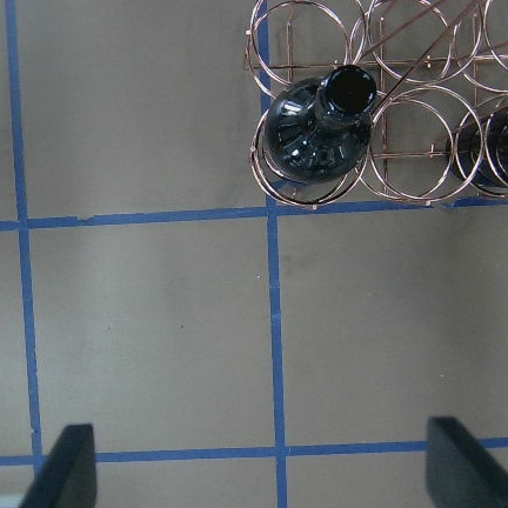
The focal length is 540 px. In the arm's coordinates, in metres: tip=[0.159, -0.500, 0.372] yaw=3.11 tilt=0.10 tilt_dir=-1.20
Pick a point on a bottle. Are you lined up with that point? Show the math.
Bottle: at (329, 107)
Going straight down, the gripper lands at: (245, 290)
Offset right in the picture ≈ 0.041 m
Offset up in the picture ≈ 0.119 m
Picture right, in the arm's axes = (cos(yaw), sin(yaw)) = (cos(3.11), sin(3.11)) = (-1.000, 0.032)
Picture up, in the arm's axes = (-sin(yaw), cos(yaw)) = (-0.032, -1.000)
Move = offset right × picture right + offset up × picture up = 0.041 × (-1.000, 0.032) + 0.119 × (-0.032, -1.000) = (-0.045, -0.118) m
New position = tip + move = (0.159, -0.500) + (-0.045, -0.118) = (0.114, -0.618) m
Length of the move = √((-0.045)² + (-0.118)²) = 0.126 m
Lined up (within 0.02 m)? 0.126 ≥ 0.02, so no
